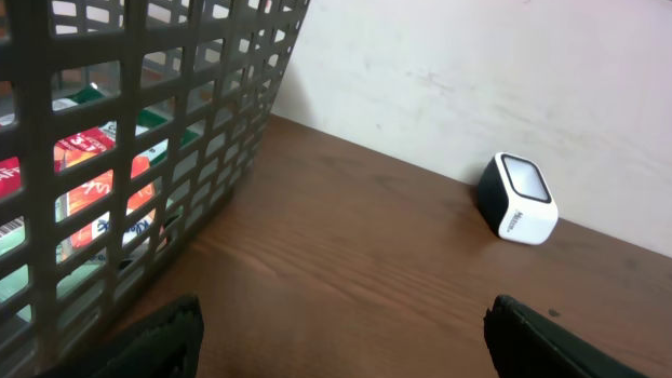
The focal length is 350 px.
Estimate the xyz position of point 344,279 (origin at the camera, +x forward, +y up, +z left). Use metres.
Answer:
(0.344, -0.088, -0.008)

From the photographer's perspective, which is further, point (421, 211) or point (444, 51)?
point (444, 51)

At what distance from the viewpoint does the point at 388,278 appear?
1.196 feet

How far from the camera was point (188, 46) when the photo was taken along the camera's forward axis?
0.515 feet

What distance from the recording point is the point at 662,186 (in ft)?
1.92

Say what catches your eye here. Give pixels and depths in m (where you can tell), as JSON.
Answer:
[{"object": "scanner", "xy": [519, 198], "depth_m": 0.484}, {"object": "red packet", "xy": [86, 147], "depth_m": 0.287}, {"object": "basket wall", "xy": [201, 103]}]

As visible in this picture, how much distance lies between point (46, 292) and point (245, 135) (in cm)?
19.6

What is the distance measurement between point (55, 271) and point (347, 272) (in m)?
0.25

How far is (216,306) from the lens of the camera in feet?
0.91

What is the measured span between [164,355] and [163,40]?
117mm

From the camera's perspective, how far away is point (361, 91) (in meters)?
0.58

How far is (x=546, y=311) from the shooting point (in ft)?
1.30

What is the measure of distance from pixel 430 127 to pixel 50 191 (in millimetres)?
552

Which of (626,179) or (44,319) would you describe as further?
(626,179)

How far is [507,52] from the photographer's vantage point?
52.2 centimetres

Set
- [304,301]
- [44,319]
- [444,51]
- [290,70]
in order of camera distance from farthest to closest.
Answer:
[290,70] > [444,51] > [304,301] > [44,319]

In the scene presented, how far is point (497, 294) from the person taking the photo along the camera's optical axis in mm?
396

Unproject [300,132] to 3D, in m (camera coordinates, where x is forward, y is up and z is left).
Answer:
(0.593, 0.096, 0.059)
